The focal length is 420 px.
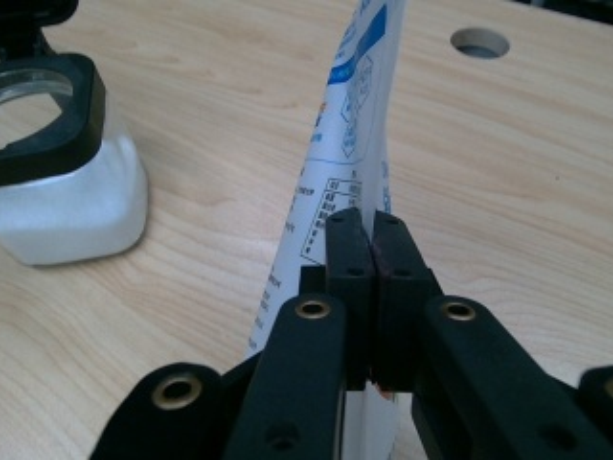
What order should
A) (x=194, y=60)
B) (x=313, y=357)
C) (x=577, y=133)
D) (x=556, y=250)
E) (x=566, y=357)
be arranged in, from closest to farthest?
(x=313, y=357) → (x=566, y=357) → (x=556, y=250) → (x=577, y=133) → (x=194, y=60)

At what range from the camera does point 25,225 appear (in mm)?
204

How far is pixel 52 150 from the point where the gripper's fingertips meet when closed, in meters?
0.138

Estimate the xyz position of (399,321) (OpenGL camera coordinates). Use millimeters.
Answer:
(18, -17, -78)

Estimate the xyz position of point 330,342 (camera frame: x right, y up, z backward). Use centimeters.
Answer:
(0.4, -1.7, -6.4)

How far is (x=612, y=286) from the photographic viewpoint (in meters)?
0.210

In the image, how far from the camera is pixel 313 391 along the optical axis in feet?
0.178

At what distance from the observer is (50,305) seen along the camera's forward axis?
222 millimetres

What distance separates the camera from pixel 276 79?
0.329m

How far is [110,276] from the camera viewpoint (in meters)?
0.231

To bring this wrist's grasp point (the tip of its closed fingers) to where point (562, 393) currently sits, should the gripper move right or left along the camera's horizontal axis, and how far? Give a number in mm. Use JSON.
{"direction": "right", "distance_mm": 19}

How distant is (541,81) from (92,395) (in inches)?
14.13

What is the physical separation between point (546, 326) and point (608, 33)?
30.0cm

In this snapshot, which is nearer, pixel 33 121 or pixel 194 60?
pixel 33 121

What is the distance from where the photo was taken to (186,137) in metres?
0.294

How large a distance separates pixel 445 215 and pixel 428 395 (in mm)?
184

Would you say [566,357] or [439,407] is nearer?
[439,407]

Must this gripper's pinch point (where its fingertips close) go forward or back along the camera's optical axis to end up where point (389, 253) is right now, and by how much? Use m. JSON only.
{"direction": "back", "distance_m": 0.026}

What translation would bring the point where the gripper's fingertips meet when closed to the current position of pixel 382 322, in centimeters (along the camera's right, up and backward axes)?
(0.0, -1.1, 3.3)

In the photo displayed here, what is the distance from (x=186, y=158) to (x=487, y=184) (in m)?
0.196

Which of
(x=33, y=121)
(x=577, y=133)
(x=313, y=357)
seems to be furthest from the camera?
(x=33, y=121)

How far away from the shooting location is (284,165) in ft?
0.896

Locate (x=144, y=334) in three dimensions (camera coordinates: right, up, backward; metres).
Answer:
(-0.080, -0.052, -0.210)

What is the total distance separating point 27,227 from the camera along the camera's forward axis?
205 mm

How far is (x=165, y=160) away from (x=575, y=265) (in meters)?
0.256

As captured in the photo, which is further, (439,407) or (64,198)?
(64,198)

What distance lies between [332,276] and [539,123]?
0.275 meters
